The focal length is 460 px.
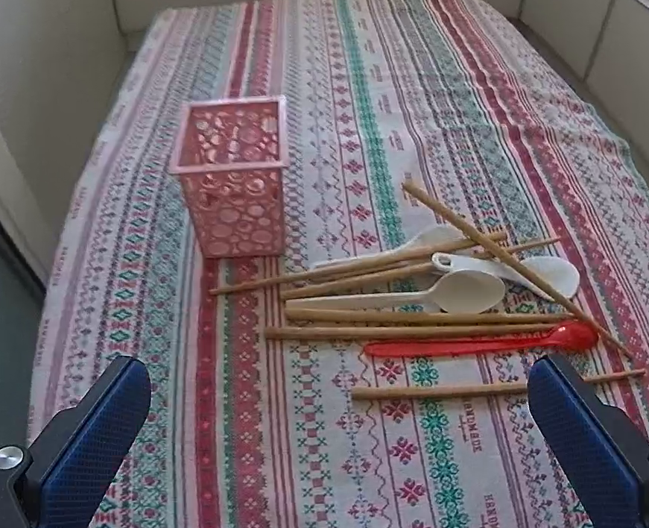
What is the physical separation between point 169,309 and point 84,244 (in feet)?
0.355

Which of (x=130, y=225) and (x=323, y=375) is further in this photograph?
(x=130, y=225)

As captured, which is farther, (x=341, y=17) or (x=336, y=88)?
(x=341, y=17)

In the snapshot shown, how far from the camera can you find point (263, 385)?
304 millimetres

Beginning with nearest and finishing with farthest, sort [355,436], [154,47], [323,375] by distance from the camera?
1. [355,436]
2. [323,375]
3. [154,47]

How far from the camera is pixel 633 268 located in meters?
0.365

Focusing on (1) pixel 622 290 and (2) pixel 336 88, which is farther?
(2) pixel 336 88

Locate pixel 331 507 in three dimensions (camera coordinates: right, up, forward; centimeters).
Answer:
(0.3, -15.1, 25.6)

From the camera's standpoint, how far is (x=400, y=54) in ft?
1.875

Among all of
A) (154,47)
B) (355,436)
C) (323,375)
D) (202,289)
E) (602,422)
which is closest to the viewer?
(602,422)

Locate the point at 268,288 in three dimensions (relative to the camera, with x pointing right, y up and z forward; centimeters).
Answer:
(-4.3, -1.9, 35.1)

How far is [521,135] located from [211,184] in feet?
1.155

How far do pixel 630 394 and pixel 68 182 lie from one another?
3.120 feet

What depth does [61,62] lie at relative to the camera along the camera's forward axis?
2.444ft

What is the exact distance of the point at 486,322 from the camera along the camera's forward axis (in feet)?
1.099

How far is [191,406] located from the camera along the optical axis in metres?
0.292

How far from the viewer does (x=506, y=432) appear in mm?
285

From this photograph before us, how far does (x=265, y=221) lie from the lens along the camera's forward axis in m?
0.331

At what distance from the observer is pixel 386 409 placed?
11.69 inches

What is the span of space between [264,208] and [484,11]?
620 mm

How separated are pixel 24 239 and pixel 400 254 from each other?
1.322ft

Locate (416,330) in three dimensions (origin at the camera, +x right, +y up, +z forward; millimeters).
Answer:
(66, -49, 326)

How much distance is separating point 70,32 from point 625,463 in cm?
106.4
